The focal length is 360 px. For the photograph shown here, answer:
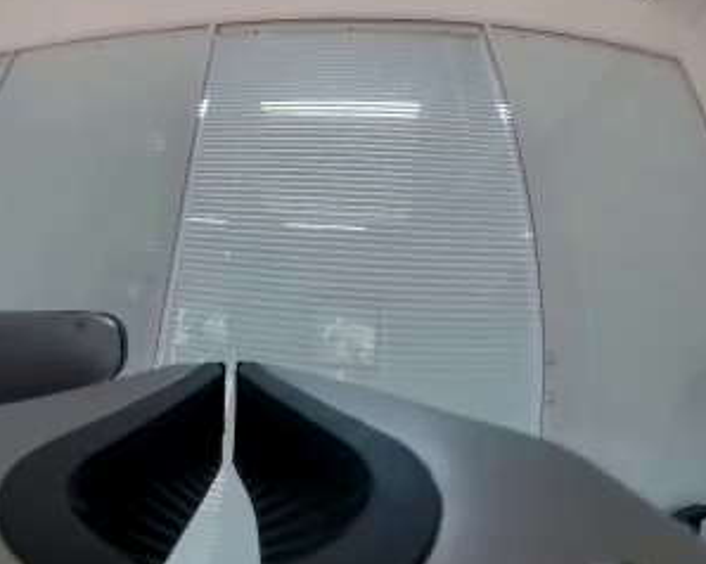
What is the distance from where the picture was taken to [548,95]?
47.32 inches

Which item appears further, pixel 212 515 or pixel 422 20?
pixel 422 20

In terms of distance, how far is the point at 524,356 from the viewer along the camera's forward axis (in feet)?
3.496

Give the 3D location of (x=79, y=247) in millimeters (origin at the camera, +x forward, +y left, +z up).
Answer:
(898, 834, 68)

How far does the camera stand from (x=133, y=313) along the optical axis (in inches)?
35.86

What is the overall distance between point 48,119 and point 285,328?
3.862ft

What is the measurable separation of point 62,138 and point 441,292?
1368 mm

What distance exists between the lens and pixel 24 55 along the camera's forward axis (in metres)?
0.917

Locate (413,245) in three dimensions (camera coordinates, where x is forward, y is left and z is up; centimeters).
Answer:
(106.1, -17.2, 10.0)

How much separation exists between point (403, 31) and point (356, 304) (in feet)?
3.276

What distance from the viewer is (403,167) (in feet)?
3.576

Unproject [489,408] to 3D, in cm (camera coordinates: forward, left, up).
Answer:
(103.4, -37.7, -34.7)

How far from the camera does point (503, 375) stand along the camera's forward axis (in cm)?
105.1

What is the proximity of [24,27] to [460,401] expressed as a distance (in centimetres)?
234.6

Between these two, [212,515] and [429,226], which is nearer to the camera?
[212,515]

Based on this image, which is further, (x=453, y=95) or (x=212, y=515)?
(x=453, y=95)

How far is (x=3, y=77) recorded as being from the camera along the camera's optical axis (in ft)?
2.920

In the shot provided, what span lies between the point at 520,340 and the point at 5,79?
7.206 feet

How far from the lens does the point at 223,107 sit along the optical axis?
1027mm

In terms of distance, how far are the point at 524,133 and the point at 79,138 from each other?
1.556m

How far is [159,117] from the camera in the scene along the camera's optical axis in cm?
98.5
